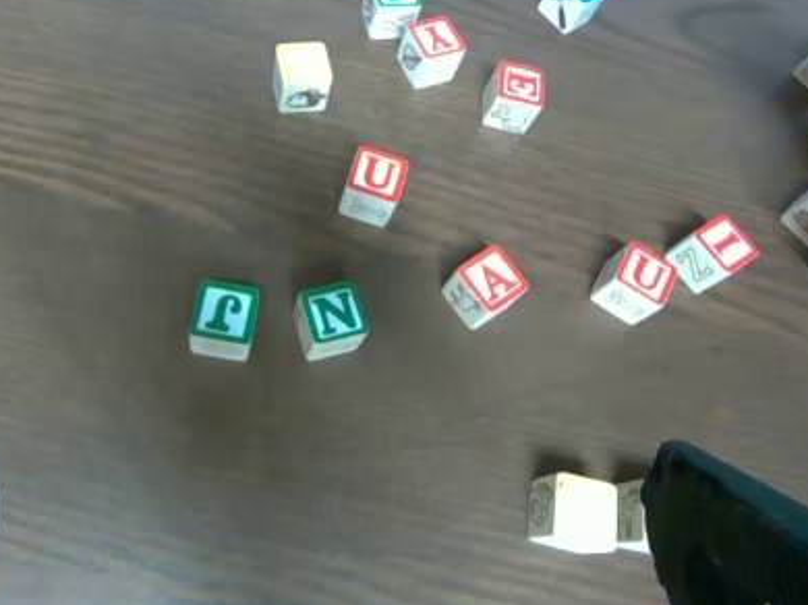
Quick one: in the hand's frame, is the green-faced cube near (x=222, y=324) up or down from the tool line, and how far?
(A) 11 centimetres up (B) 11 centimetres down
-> (B) 11 centimetres down
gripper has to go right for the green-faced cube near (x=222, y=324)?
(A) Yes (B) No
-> (B) No
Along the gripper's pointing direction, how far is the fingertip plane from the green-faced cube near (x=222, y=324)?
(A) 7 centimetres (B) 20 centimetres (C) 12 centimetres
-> (B) 20 centimetres
